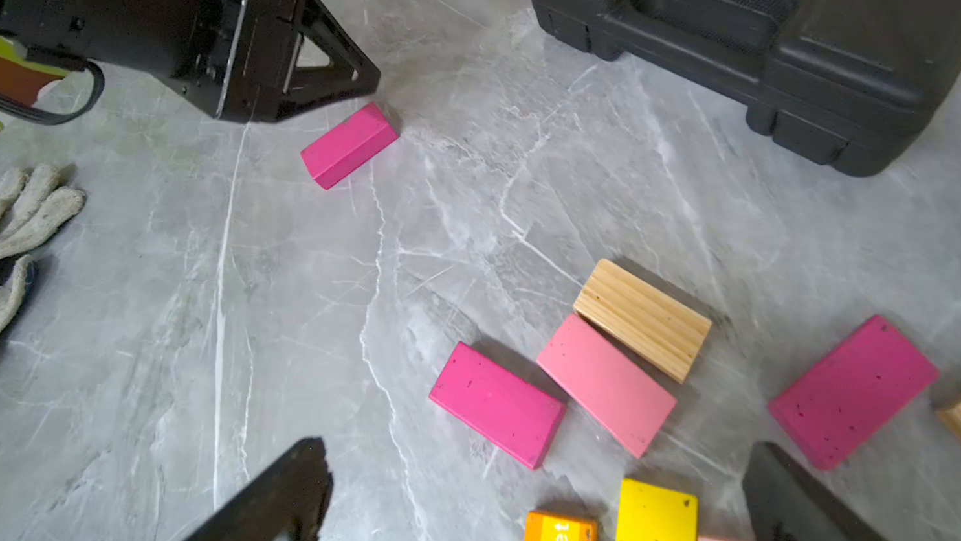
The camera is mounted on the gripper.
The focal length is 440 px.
fingers to the magenta block at (x=362, y=135) forward along the gripper's pointing direction (mm): 221
lateral correction for the pink block at (x=862, y=383): right
the magenta block at (x=362, y=135) above/below tool axis (wrist cam) (mm; count up as positive): 3
remaining TCP advance to the pink block at (x=862, y=383) (mm): 70
